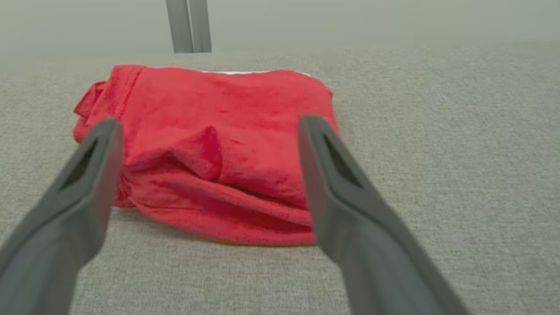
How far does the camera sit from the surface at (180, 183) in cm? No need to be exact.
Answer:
around 25 cm
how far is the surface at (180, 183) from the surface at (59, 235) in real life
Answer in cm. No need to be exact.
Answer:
around 17 cm
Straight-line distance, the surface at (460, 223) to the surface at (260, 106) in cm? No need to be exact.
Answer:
around 14 cm
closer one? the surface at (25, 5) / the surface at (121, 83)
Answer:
the surface at (121, 83)
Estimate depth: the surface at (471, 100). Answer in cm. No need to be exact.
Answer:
around 39 cm
